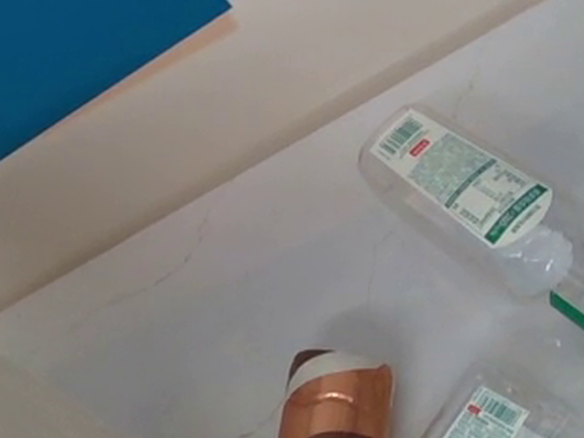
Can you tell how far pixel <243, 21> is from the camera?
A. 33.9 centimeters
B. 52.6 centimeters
B
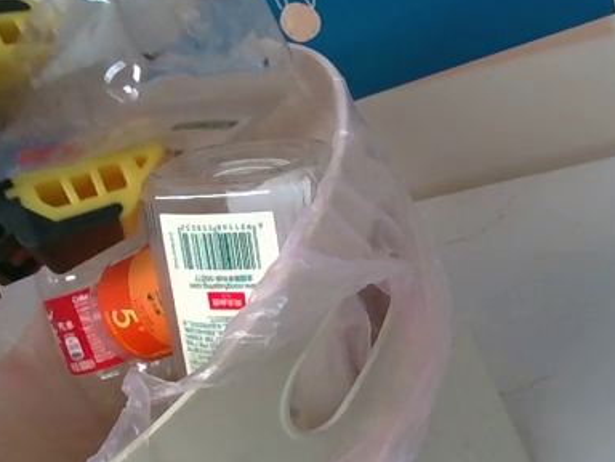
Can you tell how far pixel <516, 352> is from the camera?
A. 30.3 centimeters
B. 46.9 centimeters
B
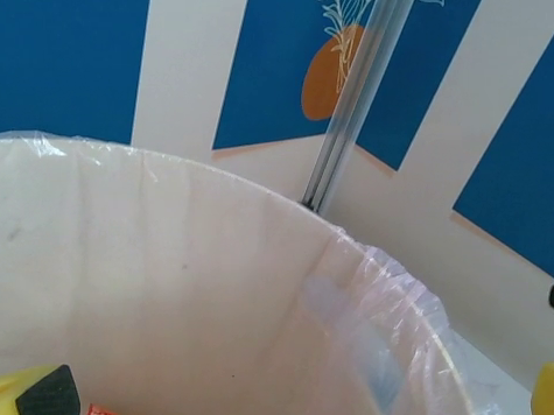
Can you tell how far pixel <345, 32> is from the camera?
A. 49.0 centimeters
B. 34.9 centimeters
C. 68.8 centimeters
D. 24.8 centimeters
C
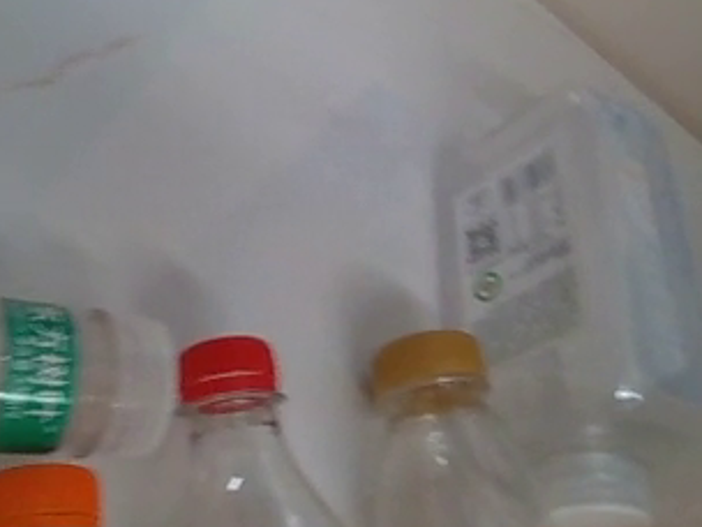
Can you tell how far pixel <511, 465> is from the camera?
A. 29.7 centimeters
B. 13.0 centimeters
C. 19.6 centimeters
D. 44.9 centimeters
A
